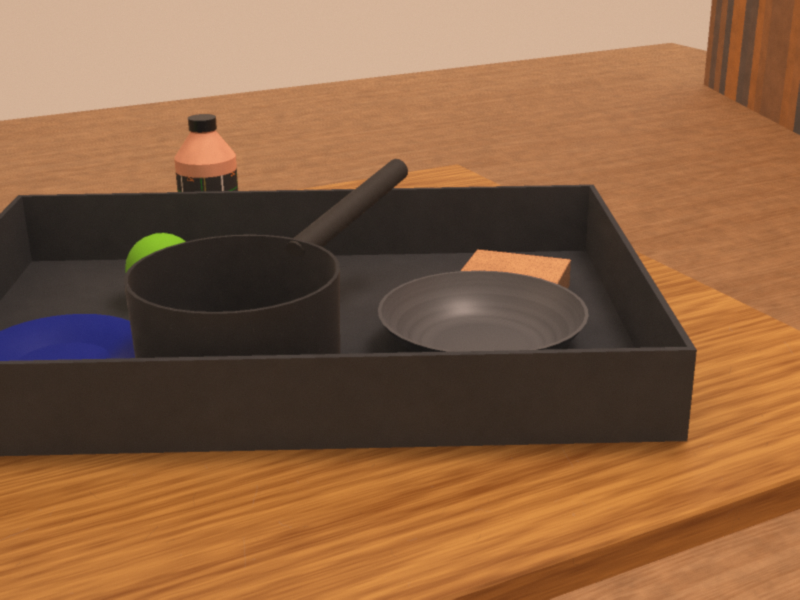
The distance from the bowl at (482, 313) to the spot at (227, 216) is 31.1 centimetres.
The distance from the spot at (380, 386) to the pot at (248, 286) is 22.6 centimetres.
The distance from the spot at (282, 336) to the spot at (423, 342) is 17.6 centimetres.
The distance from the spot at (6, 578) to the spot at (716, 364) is 58.1 centimetres.
